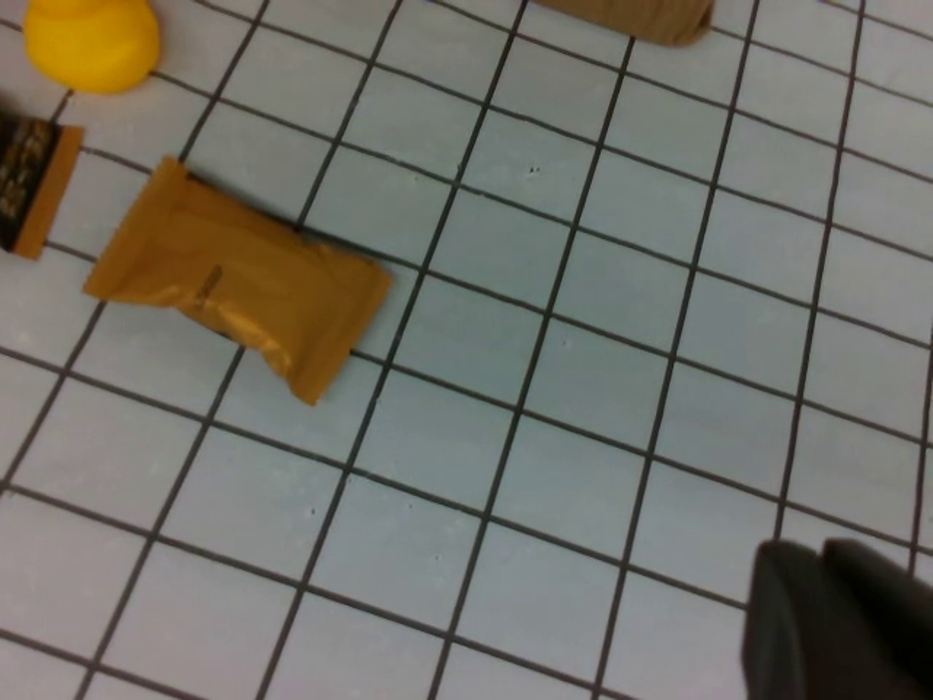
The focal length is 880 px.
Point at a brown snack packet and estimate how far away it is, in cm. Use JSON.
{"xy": [190, 248], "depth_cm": 29.2}
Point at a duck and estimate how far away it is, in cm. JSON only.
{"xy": [92, 44], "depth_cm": 31.4}
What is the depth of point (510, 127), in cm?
35.4
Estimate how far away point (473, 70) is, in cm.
36.1
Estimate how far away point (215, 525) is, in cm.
27.9
